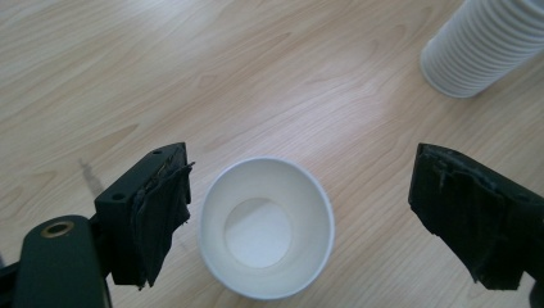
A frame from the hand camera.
(1) From where this photo was taken, how far away is pixel <382, 200> (cm)? Leave out the unit.
Solution: 24
(2) What distance separates pixel <236, 36> from the camera (cm)? Leave out the unit.
Solution: 28
(3) Verify: pixel <531, 17> has smaller depth from the camera than pixel <39, 58>. Reply YES or NO.
Solution: YES
(4) Please report the distance between the lens and pixel <348, 163>. Measure in cm. Leave out the unit.
Solution: 25
(5) Work out how far pixel <144, 45> is from the camera's viewpoint. Measure in cm. Leave out the unit.
Solution: 27
(6) Camera-to-pixel <520, 148> range (cm)? Leave out the unit.
Solution: 27
